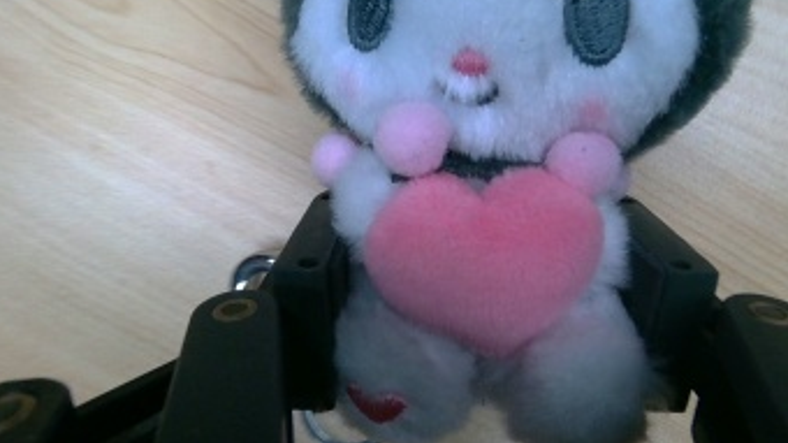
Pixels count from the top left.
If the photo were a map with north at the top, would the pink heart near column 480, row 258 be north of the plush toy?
no
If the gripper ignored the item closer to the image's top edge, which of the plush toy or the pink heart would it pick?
the pink heart
